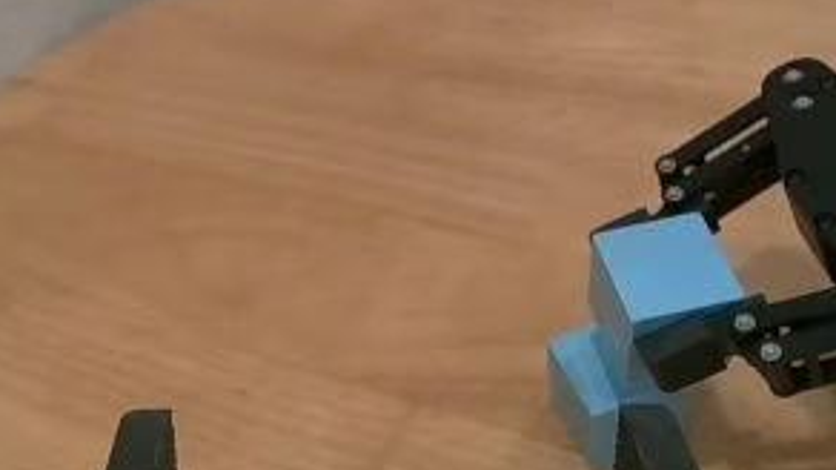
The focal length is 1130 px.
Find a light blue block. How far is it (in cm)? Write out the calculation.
Pixel: (659, 270)
Edge pixels: (593, 314), (724, 249)
Apparent size = √((724 − 593)² + (314 − 249)²) = 146 px
Actual size ≈ 3.9 cm
Depth = focal length × actual size ÷ apparent size = 1130 × 3.9 ÷ 146 = 30.2 cm
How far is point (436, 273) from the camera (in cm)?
40.4
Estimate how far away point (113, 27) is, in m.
0.57
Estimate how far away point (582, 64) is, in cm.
47.7
